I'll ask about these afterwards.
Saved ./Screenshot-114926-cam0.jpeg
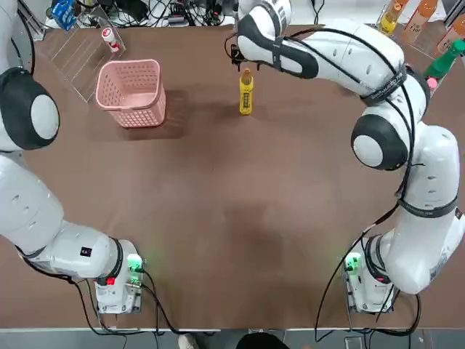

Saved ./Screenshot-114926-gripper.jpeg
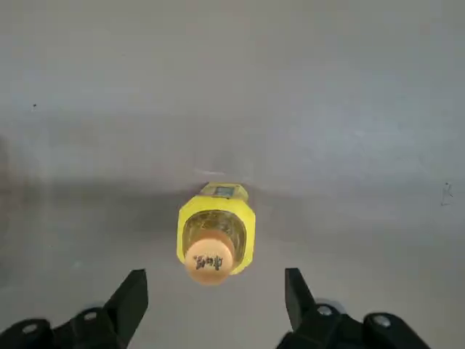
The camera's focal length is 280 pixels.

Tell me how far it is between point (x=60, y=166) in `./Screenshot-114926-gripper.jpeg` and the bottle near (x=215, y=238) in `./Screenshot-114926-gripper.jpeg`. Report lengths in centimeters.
The distance is about 31.0 centimeters.

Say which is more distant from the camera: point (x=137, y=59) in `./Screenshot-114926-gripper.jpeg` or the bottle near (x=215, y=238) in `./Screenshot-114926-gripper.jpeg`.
The farther one is point (x=137, y=59) in `./Screenshot-114926-gripper.jpeg`.

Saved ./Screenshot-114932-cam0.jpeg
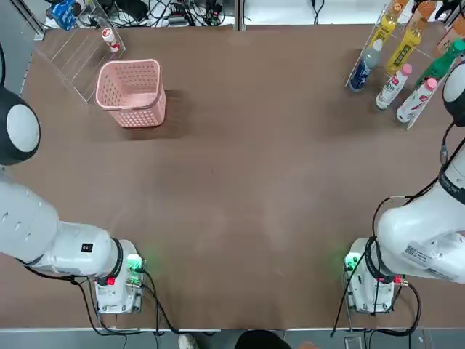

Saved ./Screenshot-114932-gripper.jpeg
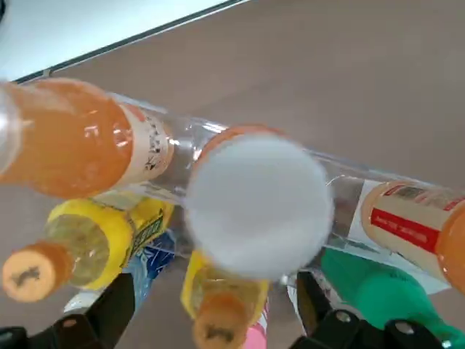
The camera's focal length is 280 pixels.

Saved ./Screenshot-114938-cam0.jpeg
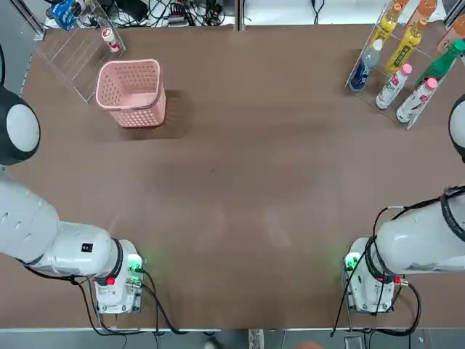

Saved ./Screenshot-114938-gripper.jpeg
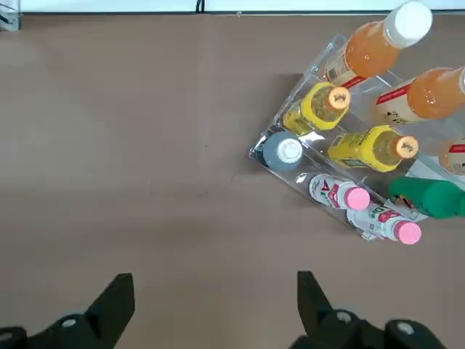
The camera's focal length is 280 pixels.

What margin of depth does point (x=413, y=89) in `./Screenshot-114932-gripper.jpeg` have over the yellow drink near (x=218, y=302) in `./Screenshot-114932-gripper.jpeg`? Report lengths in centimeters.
by 26.9 centimeters

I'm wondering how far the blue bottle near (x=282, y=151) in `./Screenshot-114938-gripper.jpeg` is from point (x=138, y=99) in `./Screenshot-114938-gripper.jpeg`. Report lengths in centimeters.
Approximately 39.1 centimeters.

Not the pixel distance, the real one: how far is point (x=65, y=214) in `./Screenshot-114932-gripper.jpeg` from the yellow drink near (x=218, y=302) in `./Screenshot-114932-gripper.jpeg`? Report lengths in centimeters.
~11.8 centimeters

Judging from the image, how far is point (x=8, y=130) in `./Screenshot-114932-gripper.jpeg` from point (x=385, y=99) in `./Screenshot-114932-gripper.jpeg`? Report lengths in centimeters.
48.0 centimeters or so.

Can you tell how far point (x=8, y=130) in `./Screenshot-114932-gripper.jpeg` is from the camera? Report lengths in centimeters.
Roughly 8.6 centimeters from the viewpoint.

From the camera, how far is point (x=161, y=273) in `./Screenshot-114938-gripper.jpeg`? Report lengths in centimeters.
Approximately 68.4 centimeters.

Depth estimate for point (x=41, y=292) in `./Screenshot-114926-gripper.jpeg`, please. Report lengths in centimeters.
Looks like 38.7 centimeters.

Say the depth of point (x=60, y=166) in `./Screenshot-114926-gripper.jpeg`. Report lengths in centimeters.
Around 37.5 centimeters.

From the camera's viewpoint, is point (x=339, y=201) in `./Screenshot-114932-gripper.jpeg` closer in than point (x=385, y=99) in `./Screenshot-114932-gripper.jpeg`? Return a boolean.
True

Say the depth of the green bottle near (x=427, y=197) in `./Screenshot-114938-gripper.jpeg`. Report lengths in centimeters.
46.5 centimeters.

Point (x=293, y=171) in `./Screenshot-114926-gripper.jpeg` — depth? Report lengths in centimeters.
The camera is 37.5 centimeters from point (x=293, y=171) in `./Screenshot-114926-gripper.jpeg`.

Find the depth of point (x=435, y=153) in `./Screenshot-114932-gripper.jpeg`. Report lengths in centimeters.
The depth is 44.2 centimeters.

